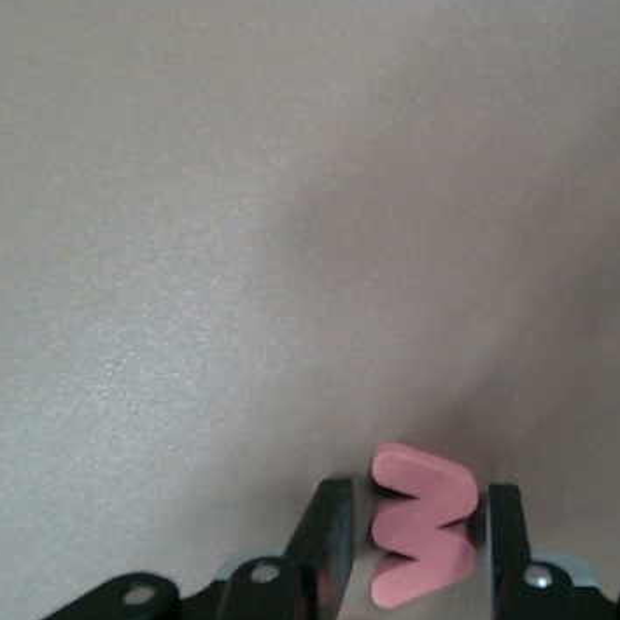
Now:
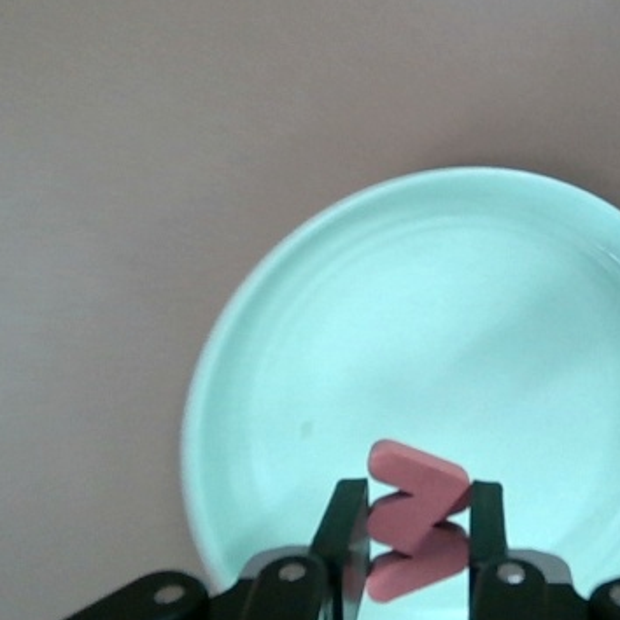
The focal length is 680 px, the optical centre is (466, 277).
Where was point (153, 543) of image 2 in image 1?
out of view
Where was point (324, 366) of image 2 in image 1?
out of view
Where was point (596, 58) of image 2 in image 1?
out of view
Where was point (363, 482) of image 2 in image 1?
on the gripper
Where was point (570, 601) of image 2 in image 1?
on the gripper
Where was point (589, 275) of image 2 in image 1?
out of view
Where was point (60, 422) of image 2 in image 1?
[554, 60]
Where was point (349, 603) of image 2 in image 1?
on the gripper
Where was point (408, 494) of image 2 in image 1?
moved
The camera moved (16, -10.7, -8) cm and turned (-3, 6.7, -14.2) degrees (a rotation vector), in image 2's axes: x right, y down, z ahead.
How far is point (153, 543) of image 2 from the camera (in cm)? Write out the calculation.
Same point in image 1: out of view, so can't triangulate
Depth by eye: about 25.0 cm
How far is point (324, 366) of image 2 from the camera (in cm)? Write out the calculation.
Same point in image 1: out of view, so can't triangulate
Depth by eye: about 25.0 cm
